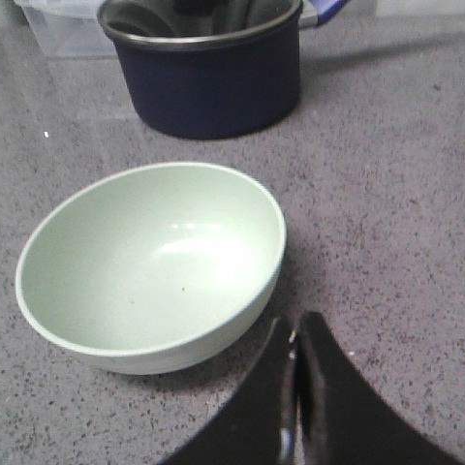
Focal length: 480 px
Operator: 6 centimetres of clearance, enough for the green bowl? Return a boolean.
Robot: False
